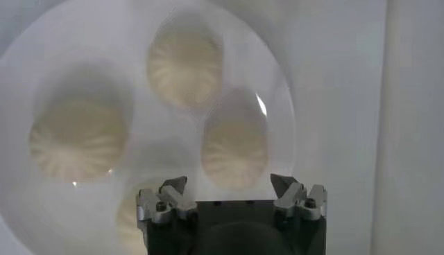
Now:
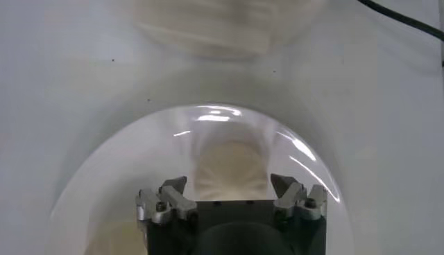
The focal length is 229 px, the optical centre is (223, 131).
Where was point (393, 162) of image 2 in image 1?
[339, 74]
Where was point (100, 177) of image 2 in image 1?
[42, 60]
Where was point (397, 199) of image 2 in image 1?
[340, 108]
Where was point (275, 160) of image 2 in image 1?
[230, 60]
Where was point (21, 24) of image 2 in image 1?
out of view
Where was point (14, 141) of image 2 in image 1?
out of view
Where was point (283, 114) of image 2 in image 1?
[240, 18]
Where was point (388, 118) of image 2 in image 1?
[338, 32]
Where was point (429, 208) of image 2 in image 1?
[364, 116]
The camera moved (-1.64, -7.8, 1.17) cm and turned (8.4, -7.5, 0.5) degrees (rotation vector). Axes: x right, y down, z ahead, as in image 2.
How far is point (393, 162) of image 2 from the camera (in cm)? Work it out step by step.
Same point in image 1: (339, 74)
Lens distortion: small
With the camera's turn undone = (339, 74) rotated by (-8.4, 7.5, -0.5) degrees = (375, 104)
Disparity in y = 104 - 162 = -58 px
Pixels from centre = 104 - 131 = -27 px
Depth = (focal length × move down - pixels from centre × move ahead) / disparity = (229 × (-7.8) - (-27) × 1.17) / (-58) = (-1786.2 - (-31.59)) / (-58) = -1754.61 / (-58) = 30.3 cm
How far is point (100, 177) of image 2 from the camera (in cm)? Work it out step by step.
Same point in image 1: (42, 60)
Lens distortion: small
With the camera's turn undone = (42, 60) rotated by (-8.4, 7.5, -0.5) degrees = (91, 101)
Disparity in y = 101 - 177 = -76 px
Pixels from centre = 101 - 131 = -30 px
Depth = (focal length × move down - pixels from centre × move ahead) / disparity = (229 × (-7.8) - (-30) × 1.17) / (-76) = (-1786.2 - (-35.1)) / (-76) = -1751.1 / (-76) = 23.0 cm
